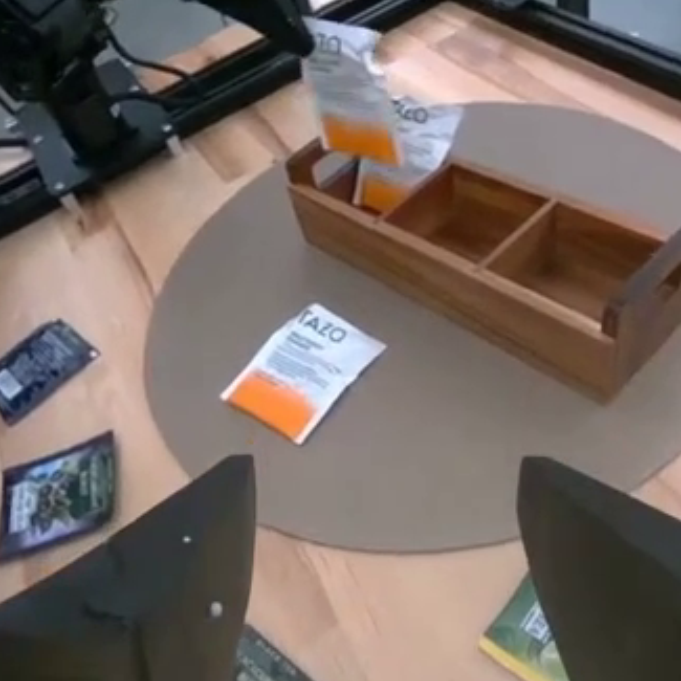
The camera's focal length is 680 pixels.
More than 30 mm wide: is that true of the white-and-orange tea packet at (292, 382)?
Options: Yes | No
Yes
How far off is the white-and-orange tea packet at (292, 382) from whoever took this picture?
Options: 638 mm | 402 mm | 160 mm | 254 mm
402 mm
From where this photo was taken, how far away is the wooden tray?
Options: 102 mm | 391 mm | 200 mm | 762 mm
391 mm
